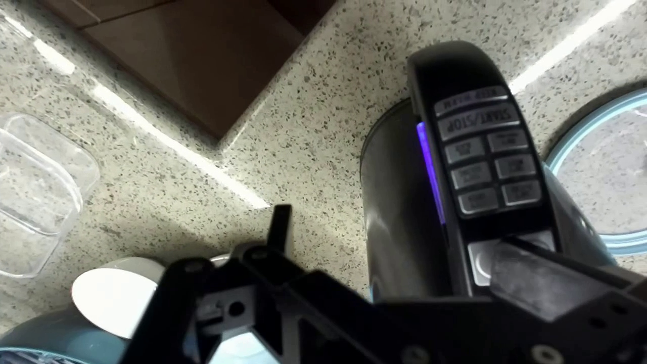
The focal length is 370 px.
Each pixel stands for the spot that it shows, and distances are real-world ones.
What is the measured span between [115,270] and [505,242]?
412 mm

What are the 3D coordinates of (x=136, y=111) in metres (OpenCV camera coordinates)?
(-0.189, -0.071, 0.370)

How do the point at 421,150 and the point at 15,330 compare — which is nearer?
the point at 421,150

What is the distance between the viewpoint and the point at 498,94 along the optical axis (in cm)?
15.0

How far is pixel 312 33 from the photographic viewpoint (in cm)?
32.1

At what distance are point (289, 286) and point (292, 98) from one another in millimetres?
278

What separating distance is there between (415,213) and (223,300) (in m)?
0.147

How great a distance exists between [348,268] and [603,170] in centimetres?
28.8

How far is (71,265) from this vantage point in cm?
50.0

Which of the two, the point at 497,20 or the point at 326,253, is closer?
the point at 497,20

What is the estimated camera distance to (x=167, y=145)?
387mm

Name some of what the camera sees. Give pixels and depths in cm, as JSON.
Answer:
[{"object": "silver button", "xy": [482, 261], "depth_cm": 14.2}]

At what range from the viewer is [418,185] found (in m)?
0.241

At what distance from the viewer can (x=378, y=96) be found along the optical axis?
1.119 feet

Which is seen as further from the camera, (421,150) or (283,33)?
(283,33)

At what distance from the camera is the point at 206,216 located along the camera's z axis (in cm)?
43.5

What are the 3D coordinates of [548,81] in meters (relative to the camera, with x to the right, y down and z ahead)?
(0.193, -0.088, 0.322)

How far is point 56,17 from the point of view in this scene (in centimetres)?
35.3
